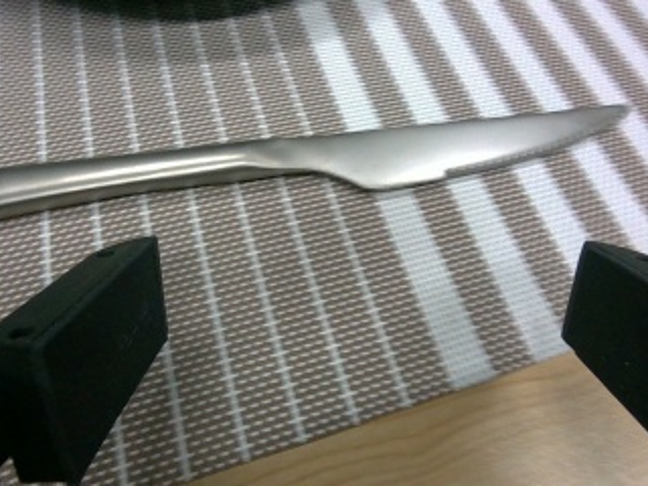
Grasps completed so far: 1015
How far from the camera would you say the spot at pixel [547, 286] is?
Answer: Its depth is about 4.8 inches.
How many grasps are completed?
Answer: So far, 1015 grasps have been completed.
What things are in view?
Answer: A metal knife, a striped placemat, a wooden surface, part of a dark object at the top and the black gripper fingers are in view.
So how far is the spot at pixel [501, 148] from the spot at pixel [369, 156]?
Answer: Around 1.7 inches, point to point.
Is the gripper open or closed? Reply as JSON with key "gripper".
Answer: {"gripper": "open"}
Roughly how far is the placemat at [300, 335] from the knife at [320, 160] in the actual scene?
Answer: ~2.0 inches
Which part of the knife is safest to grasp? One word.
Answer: Handle
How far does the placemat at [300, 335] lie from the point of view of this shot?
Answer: That's 4.4 inches.
